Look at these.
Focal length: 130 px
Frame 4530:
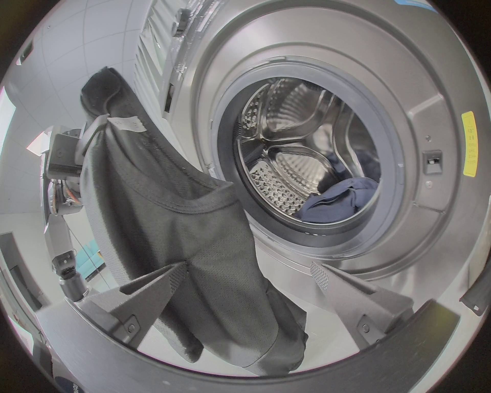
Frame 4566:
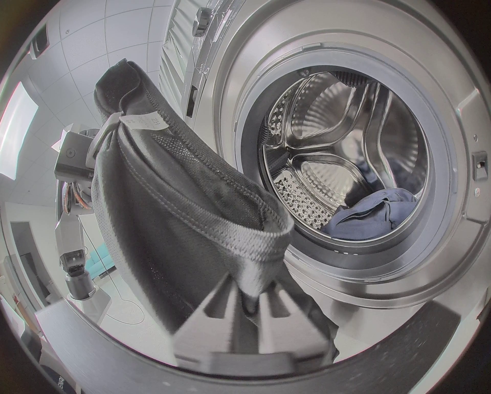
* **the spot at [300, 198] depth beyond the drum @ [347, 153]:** 16.1 centimeters
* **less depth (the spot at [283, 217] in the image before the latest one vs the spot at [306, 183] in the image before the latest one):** The spot at [283, 217] in the image before the latest one
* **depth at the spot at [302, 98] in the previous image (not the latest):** 32.7 centimeters
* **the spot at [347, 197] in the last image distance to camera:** 39.9 centimeters
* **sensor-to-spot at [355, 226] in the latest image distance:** 22.4 centimeters
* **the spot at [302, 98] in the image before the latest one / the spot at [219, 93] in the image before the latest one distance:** 28.9 centimeters
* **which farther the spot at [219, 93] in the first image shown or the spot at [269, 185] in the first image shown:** The spot at [269, 185] in the first image shown
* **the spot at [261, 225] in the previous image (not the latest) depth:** 31.2 centimeters
